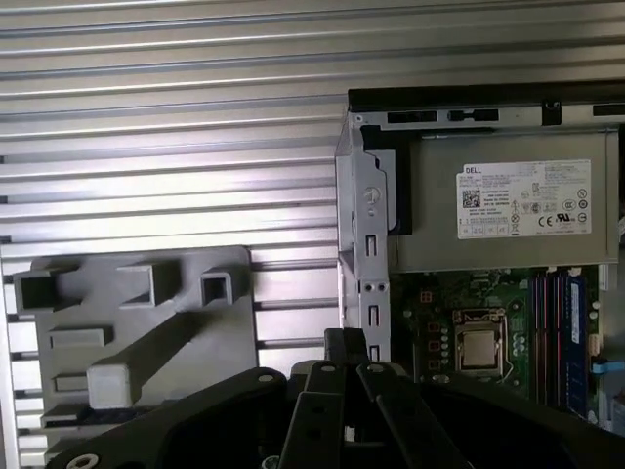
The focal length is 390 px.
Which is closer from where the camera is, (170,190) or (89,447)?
(89,447)

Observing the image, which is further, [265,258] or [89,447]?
[265,258]

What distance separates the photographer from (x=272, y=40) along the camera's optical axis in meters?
0.365

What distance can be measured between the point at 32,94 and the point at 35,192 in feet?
0.316

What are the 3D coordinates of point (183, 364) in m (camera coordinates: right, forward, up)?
(-0.129, 0.380, -0.125)

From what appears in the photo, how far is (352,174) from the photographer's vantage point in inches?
8.24

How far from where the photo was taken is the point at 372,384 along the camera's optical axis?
4.28 inches

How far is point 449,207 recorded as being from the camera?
221mm

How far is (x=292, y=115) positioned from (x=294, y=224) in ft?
0.341

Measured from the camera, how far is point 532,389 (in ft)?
1.215

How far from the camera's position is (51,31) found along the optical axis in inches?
14.57

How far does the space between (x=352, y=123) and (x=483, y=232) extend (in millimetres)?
98

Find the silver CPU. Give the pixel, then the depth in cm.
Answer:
(479, 351), 36.7 cm

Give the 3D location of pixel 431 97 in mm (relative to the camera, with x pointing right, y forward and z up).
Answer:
(64, 207, 76)

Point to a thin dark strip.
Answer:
(93, 415)

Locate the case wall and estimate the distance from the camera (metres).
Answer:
[363, 244], 0.208 metres

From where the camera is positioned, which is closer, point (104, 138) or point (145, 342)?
point (145, 342)

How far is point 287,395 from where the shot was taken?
11.3cm

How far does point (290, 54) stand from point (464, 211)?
241mm

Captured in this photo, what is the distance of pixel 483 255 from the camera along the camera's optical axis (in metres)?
0.223
